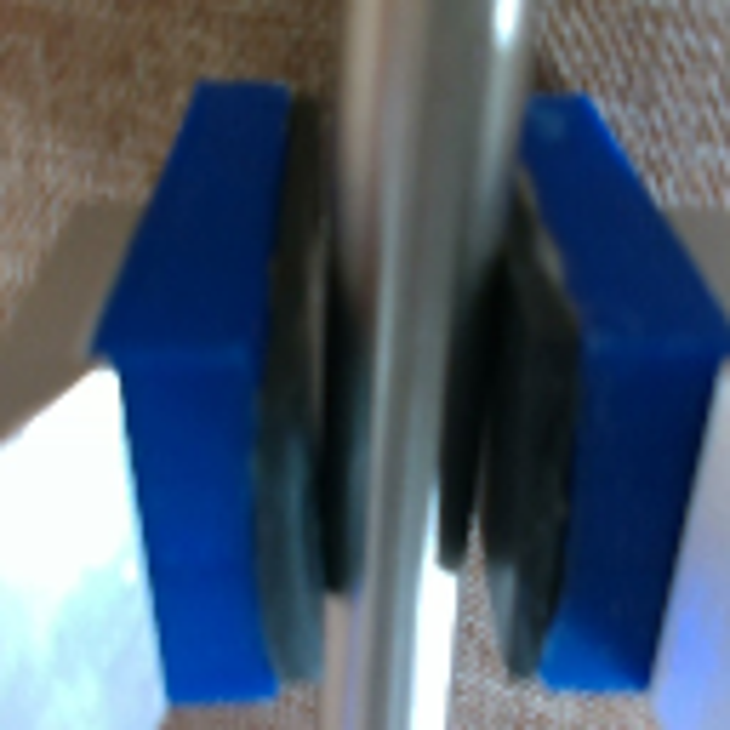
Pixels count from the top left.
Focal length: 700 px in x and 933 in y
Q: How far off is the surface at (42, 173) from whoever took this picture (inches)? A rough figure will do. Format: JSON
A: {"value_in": 4}
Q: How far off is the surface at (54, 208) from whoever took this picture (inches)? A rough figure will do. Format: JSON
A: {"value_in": 4}
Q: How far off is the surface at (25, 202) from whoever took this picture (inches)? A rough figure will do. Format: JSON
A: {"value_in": 4}
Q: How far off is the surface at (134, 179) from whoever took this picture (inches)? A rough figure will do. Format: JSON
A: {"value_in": 4}
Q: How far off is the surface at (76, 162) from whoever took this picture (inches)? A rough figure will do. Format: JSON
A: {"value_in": 4}
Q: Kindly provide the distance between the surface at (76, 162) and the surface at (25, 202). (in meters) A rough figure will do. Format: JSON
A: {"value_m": 0.01}
